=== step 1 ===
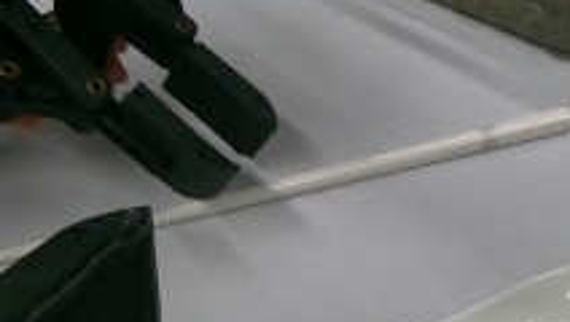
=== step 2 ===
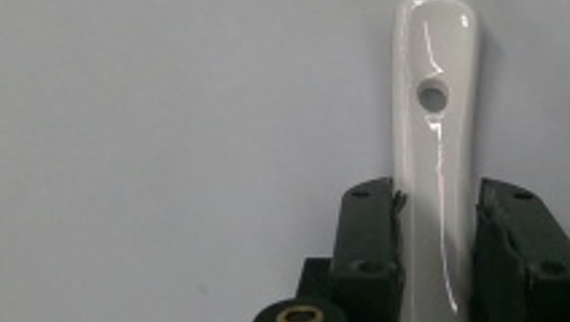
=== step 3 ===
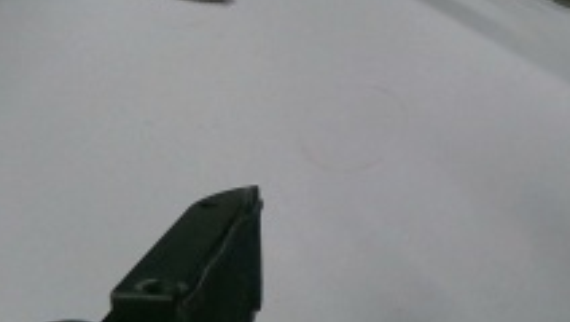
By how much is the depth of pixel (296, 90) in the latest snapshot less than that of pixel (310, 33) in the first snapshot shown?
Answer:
6.3 centimeters
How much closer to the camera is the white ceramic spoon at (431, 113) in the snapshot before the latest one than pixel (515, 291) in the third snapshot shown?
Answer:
4.4 centimeters
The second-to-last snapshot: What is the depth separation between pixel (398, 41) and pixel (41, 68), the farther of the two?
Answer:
2.1 centimeters
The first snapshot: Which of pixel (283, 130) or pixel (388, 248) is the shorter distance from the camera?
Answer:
pixel (388, 248)
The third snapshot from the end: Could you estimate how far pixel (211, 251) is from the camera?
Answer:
20.8 centimeters
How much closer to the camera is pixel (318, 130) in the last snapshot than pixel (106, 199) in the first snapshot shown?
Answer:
3.7 centimeters
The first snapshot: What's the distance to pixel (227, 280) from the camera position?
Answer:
19.6 centimeters
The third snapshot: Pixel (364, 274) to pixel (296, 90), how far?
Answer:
8.5 centimeters
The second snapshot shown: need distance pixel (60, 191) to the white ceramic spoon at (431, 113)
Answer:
7.9 centimeters
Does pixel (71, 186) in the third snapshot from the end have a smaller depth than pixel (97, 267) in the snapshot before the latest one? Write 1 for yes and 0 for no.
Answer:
0
